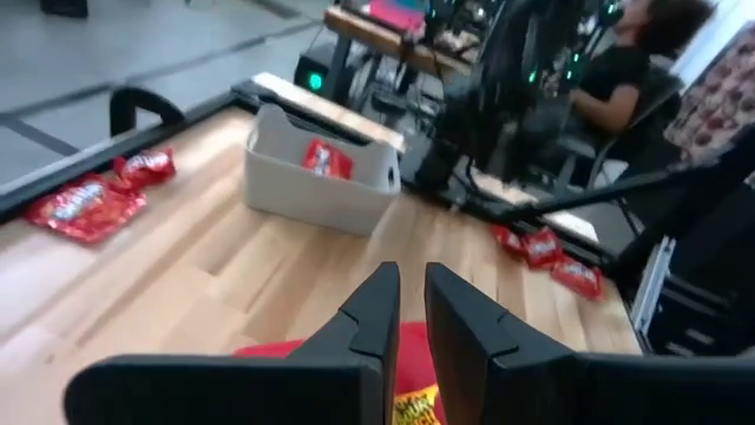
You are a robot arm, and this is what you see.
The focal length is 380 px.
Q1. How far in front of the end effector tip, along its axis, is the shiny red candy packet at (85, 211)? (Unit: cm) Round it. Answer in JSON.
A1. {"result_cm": 26}

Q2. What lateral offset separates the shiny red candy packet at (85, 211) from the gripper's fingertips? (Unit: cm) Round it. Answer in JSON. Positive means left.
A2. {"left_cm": 31}

